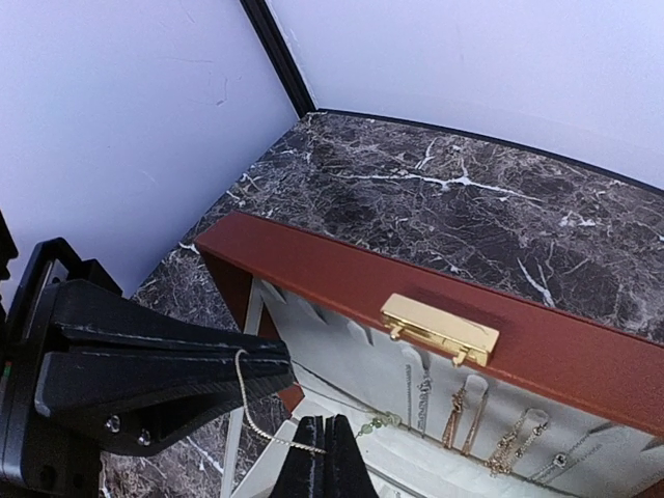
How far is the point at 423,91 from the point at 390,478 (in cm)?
49.8

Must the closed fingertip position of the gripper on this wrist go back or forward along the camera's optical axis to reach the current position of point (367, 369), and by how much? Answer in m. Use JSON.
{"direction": "forward", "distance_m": 0.070}

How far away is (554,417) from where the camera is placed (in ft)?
0.312

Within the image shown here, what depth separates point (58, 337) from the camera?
0.092 meters

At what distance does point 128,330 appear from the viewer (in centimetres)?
9.6

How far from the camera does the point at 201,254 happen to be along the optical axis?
161 mm

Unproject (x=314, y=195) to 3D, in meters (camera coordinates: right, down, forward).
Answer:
(-0.011, -0.076, 0.497)

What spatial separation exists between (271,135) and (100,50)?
1.221 feet

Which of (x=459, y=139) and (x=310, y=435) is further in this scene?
(x=459, y=139)

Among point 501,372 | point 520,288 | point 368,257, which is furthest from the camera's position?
point 520,288

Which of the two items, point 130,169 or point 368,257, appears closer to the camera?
point 368,257

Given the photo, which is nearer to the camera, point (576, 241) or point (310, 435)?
point (310, 435)

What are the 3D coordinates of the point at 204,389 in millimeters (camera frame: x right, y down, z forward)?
(-36, 42, 98)

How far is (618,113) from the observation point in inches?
11.57

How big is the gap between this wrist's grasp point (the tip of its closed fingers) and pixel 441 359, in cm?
5.0

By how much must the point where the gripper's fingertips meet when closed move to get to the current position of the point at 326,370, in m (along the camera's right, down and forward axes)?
(0.002, 0.020, 0.109)

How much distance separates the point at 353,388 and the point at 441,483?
92mm

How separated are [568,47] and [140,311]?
1.482 feet

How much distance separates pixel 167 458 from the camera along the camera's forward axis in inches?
12.77

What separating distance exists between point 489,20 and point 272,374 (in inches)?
17.24

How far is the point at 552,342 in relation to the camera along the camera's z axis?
0.079 m

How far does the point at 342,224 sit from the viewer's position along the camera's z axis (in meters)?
0.442

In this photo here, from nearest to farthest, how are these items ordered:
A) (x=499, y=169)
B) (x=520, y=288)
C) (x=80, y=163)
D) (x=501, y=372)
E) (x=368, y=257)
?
(x=501, y=372) < (x=368, y=257) < (x=520, y=288) < (x=499, y=169) < (x=80, y=163)

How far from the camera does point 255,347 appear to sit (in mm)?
107

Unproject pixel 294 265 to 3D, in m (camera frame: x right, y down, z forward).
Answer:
(-0.010, 0.005, 0.129)

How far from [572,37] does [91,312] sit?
1.521ft

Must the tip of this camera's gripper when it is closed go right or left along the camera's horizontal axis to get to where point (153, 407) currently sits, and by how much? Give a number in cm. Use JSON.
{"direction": "left", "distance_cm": 6.5}
